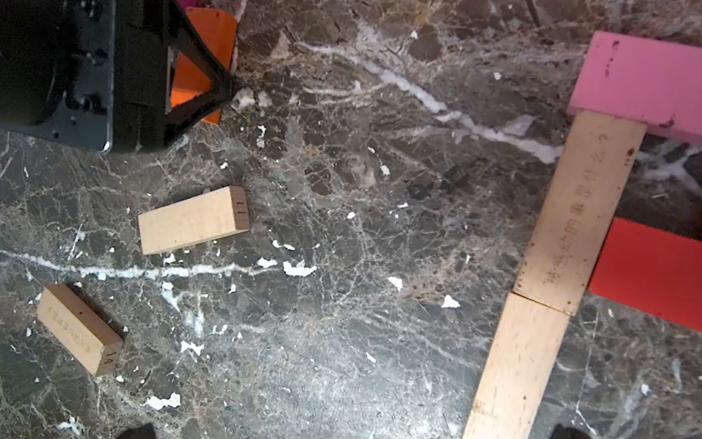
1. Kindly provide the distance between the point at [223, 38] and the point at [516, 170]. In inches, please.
7.1
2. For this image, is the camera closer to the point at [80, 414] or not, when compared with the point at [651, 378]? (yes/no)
no
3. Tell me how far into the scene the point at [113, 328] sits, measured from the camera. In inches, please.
11.3
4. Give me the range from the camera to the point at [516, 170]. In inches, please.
7.3
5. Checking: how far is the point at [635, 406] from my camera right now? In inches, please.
6.6
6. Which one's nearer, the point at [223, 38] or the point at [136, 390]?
point at [223, 38]
